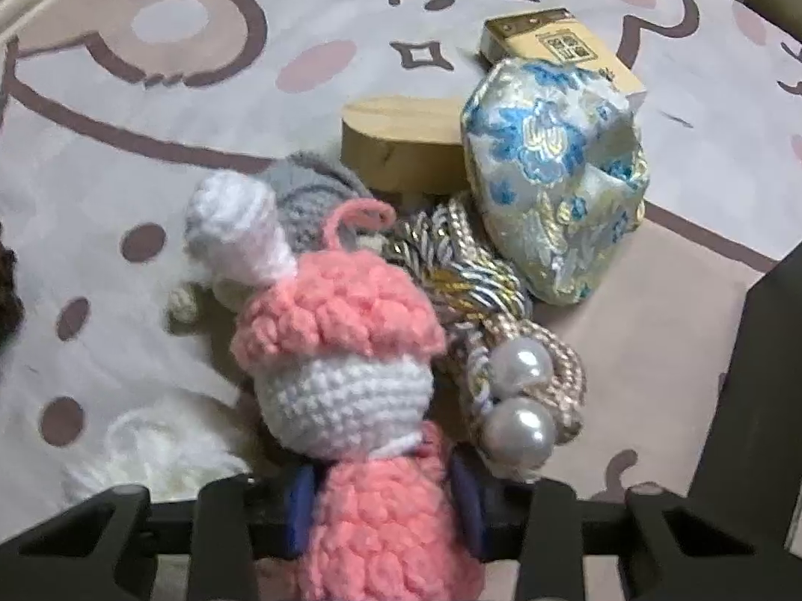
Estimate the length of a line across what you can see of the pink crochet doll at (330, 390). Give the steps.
True span ~ 4.1 cm
Endpoints: (262, 412), (430, 359)
Span in the image = sqrt((430 - 262)**2 + (412 - 359)**2) = 176 px
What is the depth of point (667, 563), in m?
0.063
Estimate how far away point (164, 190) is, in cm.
23.3
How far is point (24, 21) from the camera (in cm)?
32.8
